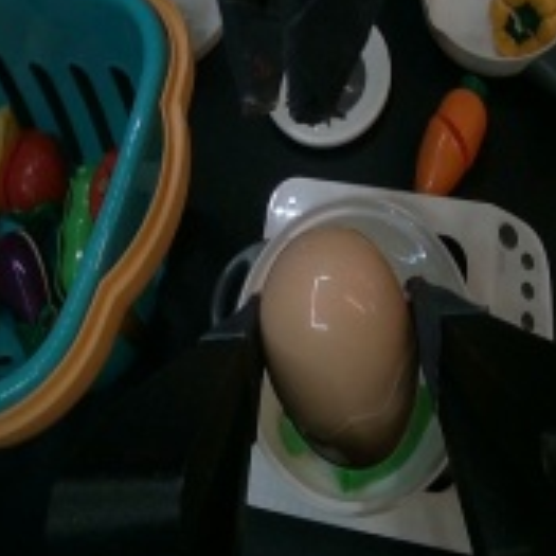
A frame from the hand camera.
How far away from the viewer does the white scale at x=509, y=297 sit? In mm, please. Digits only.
294

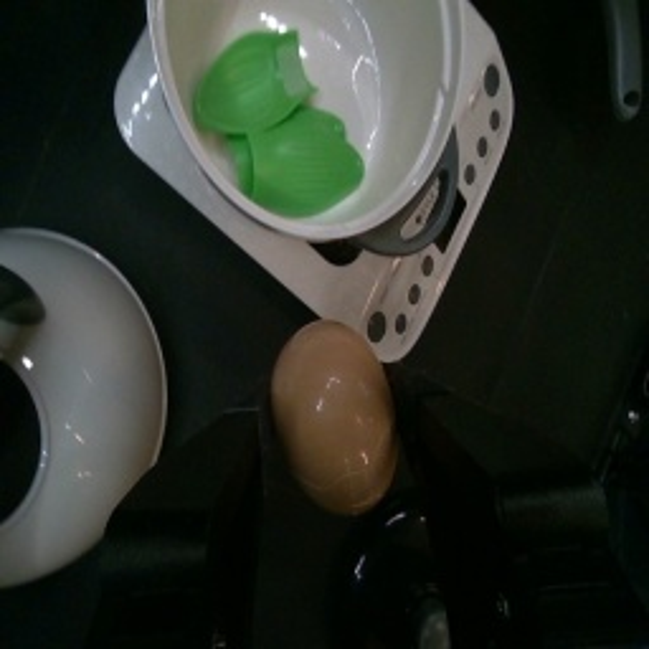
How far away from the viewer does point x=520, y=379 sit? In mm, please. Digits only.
286

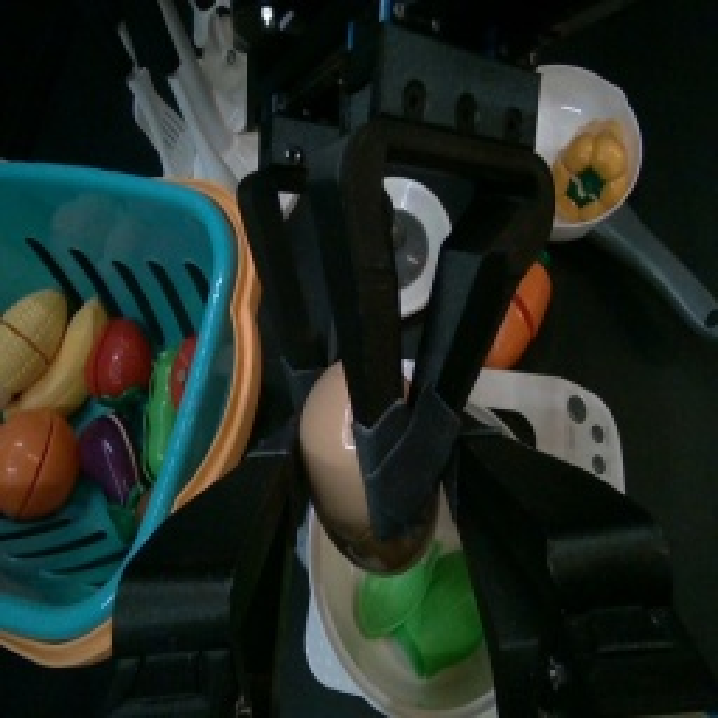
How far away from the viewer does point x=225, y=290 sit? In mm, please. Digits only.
224

